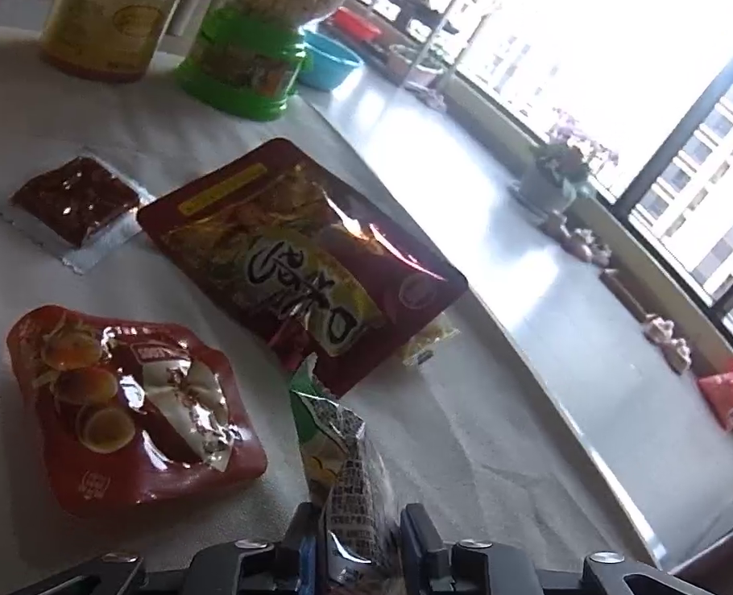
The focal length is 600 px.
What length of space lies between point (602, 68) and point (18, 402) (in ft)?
10.129

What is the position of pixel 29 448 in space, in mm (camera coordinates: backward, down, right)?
(-151, 41, -98)

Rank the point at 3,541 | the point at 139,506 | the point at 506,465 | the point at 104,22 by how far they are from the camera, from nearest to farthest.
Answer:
the point at 3,541
the point at 139,506
the point at 506,465
the point at 104,22

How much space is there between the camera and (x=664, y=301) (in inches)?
95.40

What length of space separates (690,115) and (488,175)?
102.1 cm

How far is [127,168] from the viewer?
28.0cm

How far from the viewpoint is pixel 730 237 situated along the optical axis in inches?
94.86

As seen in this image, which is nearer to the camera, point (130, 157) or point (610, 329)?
point (130, 157)

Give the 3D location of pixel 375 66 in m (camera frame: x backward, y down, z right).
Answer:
(-3.308, -1.339, 0.057)

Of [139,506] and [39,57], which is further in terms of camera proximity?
[39,57]

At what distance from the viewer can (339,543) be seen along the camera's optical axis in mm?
124

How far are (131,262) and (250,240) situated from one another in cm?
5.2

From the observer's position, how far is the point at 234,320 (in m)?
0.241

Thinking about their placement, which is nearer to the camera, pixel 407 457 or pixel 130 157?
pixel 407 457

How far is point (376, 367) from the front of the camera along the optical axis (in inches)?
10.43

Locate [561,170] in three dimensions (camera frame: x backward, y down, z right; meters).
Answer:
(-2.565, -0.584, 0.866)

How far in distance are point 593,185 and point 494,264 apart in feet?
3.438

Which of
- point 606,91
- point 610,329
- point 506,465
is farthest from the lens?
point 606,91

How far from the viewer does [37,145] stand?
0.257 metres

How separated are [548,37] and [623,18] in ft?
1.410

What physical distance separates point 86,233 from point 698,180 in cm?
286.3

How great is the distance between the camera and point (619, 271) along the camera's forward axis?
8.390 feet

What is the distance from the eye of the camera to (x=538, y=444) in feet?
0.933
